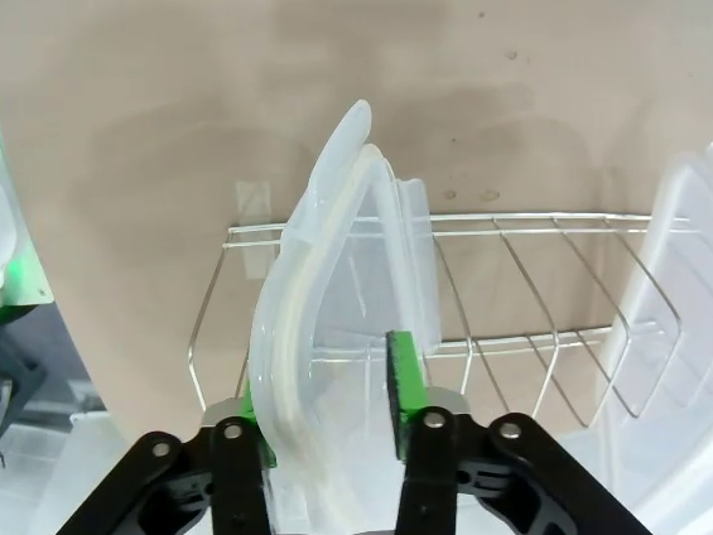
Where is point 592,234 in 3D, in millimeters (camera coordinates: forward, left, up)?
(250, -142, 20)

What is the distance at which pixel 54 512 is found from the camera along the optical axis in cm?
125.0

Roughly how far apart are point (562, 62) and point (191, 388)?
319mm

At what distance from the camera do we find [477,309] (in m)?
0.28

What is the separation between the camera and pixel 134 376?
314mm

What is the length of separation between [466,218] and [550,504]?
0.19 metres

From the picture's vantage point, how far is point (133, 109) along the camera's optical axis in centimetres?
21.9

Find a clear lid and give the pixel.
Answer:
(335, 246)

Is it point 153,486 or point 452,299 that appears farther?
point 452,299

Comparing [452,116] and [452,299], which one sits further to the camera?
[452,299]

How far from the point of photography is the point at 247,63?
0.21 m

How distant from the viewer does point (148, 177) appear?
0.783ft

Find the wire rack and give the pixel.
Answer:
[536, 217]

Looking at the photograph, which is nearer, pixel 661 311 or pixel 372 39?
pixel 372 39

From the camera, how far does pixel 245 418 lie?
0.11m

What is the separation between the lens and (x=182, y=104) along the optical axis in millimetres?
219

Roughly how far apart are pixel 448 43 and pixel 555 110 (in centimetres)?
6.7

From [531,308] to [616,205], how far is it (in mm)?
84

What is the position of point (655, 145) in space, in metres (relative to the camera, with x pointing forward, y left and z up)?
(0.222, -0.175, 0.071)
